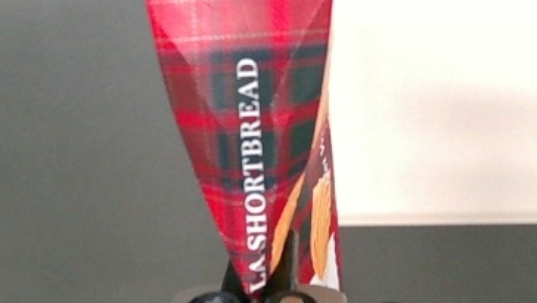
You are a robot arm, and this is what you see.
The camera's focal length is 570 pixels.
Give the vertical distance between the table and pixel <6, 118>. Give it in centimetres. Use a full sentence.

Pixel <6, 118> is 0.0 centimetres above the table.

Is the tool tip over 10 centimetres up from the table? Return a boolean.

true

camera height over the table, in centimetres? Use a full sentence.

The lens's height over the table is 47.4 centimetres.

